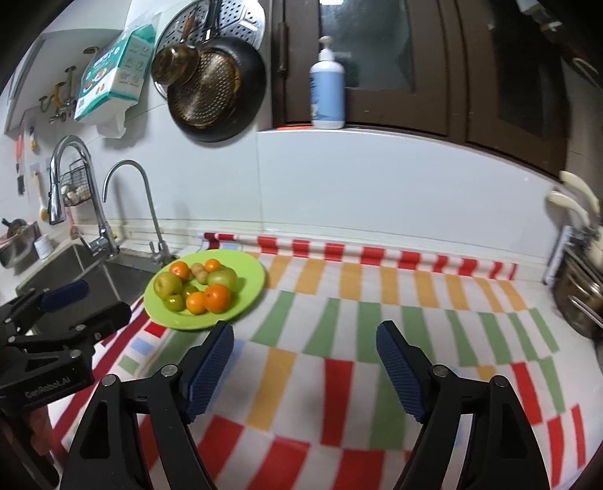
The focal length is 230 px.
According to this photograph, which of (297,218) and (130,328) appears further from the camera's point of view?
(297,218)

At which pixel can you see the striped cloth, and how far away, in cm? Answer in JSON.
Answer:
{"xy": [365, 336], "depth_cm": 29.8}

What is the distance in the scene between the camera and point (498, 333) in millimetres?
267

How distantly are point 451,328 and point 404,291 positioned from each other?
0.108m

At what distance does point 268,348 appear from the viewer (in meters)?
0.282

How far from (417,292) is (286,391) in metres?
0.276

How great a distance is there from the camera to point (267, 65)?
1.115 feet

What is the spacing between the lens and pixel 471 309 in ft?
1.061

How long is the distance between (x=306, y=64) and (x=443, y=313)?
0.534m

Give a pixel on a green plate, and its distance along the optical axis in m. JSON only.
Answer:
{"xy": [249, 298], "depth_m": 0.342}

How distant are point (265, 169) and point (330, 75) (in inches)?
8.65

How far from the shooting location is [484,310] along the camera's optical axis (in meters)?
0.318

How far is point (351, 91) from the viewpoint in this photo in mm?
368

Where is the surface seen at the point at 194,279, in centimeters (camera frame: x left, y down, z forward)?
(20.7, 3.9, 40.2)

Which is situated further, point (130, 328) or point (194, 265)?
point (194, 265)

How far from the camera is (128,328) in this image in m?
0.287

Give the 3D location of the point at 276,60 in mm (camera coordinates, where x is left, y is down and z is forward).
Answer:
(58, -407, 342)

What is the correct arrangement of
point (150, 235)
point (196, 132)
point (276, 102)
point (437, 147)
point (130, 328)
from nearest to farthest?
point (130, 328), point (437, 147), point (196, 132), point (276, 102), point (150, 235)

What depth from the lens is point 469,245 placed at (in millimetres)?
399
